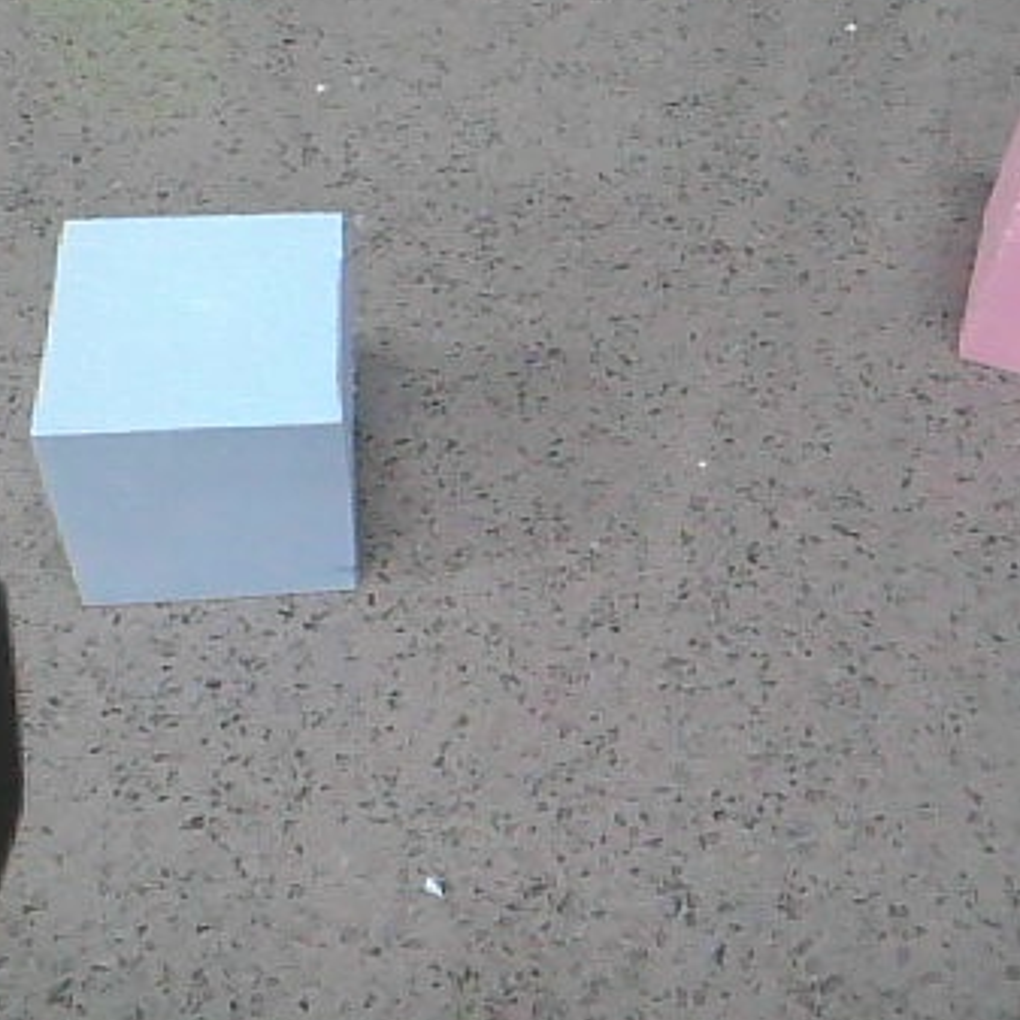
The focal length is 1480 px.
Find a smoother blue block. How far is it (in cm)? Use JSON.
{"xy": [195, 388], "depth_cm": 29.3}
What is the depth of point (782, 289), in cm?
40.5
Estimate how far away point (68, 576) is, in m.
0.33
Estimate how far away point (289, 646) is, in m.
0.33
